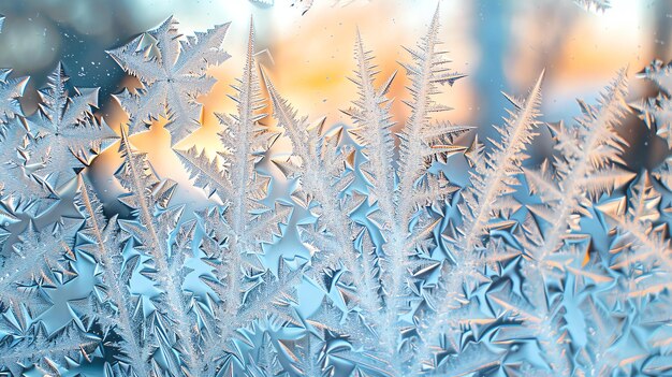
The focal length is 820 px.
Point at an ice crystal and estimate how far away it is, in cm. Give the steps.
Location: (169, 75)
Opposite edges: (132, 133), (216, 26)
Apparent size = sqrt((216 - 132)**2 + (133 - 26)**2) = 136 px
True size ~ 2.1 cm
Distance = focal length * true size / apparent size = 820 * 2.1 / 136 = 12.7 cm
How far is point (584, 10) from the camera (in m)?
0.124
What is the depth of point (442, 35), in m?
0.124
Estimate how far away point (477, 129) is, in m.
0.125
